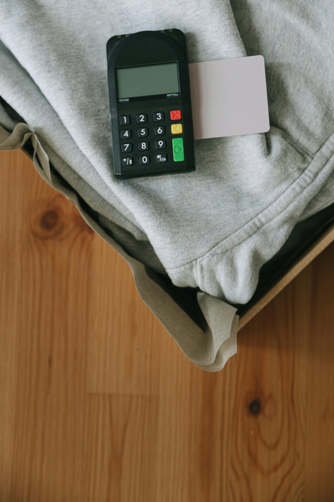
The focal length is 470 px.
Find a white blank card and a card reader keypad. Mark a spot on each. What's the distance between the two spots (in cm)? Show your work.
White blank card: at (229, 97), depth ~ 33.6 cm
Card reader keypad: at (151, 138), depth ~ 33.7 cm
Gap across the image ~ 6.2 cm
Depth gap = 33.7 - 33.6 = 0.1 cm
Straight-line distance = sqrt(gap across the image**2 + depth gap**2) = sqrt(6.2**2 + 0.1**2) = 6.2 cm
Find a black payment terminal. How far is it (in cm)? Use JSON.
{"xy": [149, 104], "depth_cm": 33.7}
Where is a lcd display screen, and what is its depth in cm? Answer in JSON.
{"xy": [147, 80], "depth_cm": 33.7}
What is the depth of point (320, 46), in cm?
34.6
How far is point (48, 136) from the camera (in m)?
0.355
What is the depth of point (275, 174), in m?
0.341
